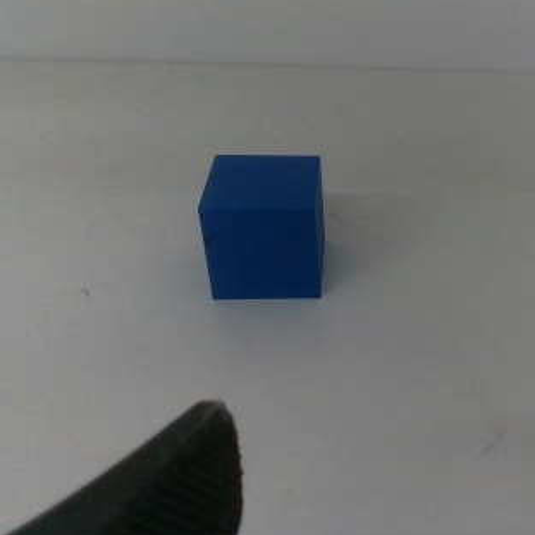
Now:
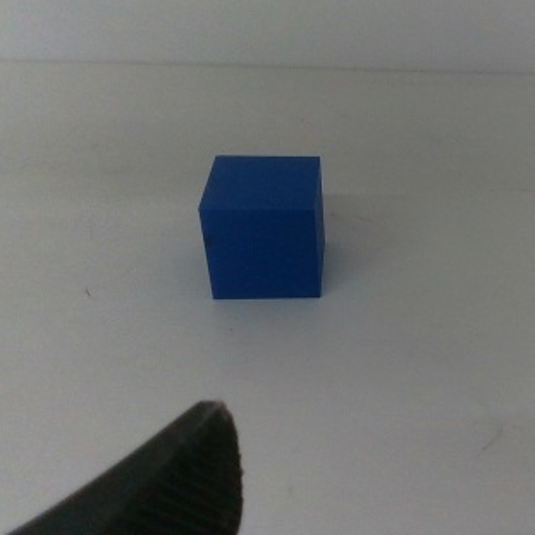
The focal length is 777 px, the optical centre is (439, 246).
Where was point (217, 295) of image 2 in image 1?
[217, 295]
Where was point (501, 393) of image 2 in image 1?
[502, 393]
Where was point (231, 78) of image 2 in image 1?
[230, 77]
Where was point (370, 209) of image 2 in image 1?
[370, 208]
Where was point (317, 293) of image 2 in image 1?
[318, 293]
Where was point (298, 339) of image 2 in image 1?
[298, 339]
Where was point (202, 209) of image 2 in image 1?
[201, 208]
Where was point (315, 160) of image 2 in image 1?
[315, 159]
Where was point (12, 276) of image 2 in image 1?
[11, 276]
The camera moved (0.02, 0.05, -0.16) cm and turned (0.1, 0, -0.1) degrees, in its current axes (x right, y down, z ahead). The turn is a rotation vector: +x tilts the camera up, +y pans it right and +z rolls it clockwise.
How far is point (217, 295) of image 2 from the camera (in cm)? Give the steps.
Same point in image 1: (217, 295)
Lens distortion: small
Corrected for the turn = (217, 295) rotated by (-0.1, 0, 0.1) degrees = (217, 296)
Disparity in y = 296 - 295 = 1 px, too small to triangulate
Depth by eye ~ 38.1 cm
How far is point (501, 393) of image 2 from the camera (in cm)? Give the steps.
Same point in image 1: (502, 393)
Lens distortion: small
Corrected for the turn = (502, 393) rotated by (-0.1, 0, 0.1) degrees = (502, 395)
Disparity in y = 395 - 393 = 2 px, too small to triangulate
Depth by eye ~ 33.8 cm
